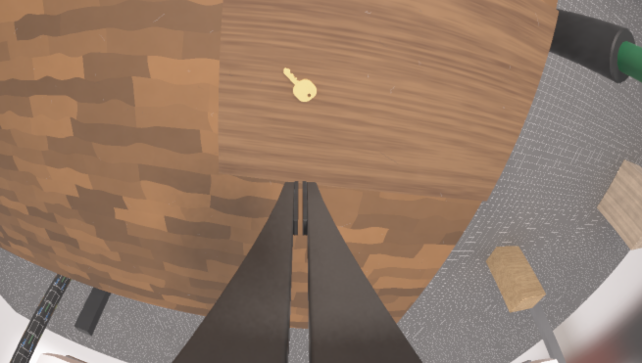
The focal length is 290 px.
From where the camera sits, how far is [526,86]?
0.985 ft

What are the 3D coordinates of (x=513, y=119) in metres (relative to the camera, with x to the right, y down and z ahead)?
(0.257, -0.076, 0.327)

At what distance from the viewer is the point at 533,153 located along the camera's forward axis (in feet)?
4.188

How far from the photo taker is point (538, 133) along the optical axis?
3.966ft

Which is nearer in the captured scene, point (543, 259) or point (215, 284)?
point (215, 284)

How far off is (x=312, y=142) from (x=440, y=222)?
0.789 ft

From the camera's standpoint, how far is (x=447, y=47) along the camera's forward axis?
27.3 cm

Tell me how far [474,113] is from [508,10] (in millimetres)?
132

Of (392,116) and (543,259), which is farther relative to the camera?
(543,259)

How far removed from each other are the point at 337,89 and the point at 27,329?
7.846ft

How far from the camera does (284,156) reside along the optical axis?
342mm

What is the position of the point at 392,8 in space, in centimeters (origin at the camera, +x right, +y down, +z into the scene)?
(7.5, -16.8, 24.9)

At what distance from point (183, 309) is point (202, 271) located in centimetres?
17.9

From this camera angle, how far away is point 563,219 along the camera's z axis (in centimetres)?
163.2

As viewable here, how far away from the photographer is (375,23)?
0.258 m

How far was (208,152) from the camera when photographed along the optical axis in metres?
0.333
